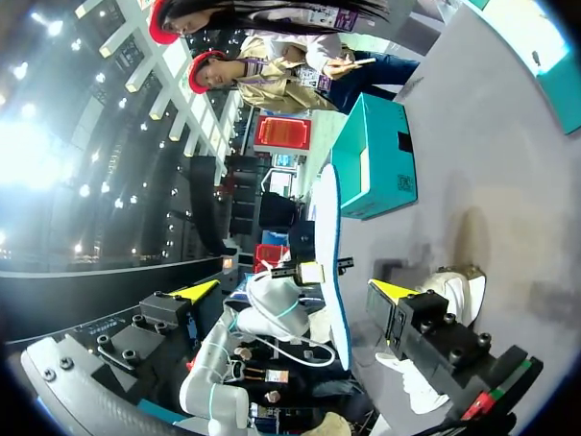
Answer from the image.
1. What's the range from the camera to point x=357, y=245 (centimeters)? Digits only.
80.4
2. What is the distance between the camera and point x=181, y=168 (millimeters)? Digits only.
6695
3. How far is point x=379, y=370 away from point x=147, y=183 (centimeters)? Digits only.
695.2
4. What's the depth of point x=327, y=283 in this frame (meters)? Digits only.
0.223
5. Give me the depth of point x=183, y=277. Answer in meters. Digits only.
7.277
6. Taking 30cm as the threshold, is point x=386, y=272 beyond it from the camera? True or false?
True
